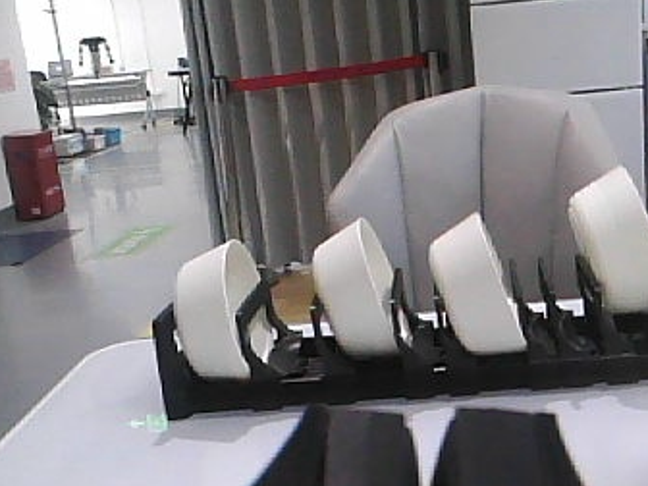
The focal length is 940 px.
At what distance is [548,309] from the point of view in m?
0.774

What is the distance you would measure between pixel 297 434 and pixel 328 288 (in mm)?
603

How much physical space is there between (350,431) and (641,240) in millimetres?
606

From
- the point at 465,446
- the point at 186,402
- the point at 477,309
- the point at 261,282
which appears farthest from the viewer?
the point at 261,282

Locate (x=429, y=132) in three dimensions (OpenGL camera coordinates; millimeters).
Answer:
(170, 180, -1529)

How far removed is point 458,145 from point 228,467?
3.215ft

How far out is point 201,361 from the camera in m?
0.728

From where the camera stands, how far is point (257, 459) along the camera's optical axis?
643 millimetres

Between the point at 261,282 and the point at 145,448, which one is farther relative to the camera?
the point at 261,282

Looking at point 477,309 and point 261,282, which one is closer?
point 477,309

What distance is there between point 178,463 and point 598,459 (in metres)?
0.283

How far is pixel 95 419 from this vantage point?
0.758 m

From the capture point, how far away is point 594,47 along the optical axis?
2975 mm

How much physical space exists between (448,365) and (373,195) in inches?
31.98

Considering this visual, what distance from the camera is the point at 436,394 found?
0.704 m

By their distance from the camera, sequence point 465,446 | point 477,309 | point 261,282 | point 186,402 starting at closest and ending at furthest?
point 465,446 → point 477,309 → point 186,402 → point 261,282

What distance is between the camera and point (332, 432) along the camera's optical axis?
0.112 m

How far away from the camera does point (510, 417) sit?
0.119 meters

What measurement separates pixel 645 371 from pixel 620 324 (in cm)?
4.5

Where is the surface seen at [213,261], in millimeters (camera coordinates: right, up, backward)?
(-85, -14, -749)

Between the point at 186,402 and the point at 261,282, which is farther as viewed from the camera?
the point at 261,282

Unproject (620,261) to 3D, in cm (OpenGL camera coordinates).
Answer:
(21.7, -1.3, -67.8)

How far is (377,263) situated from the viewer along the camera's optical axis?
0.756 m
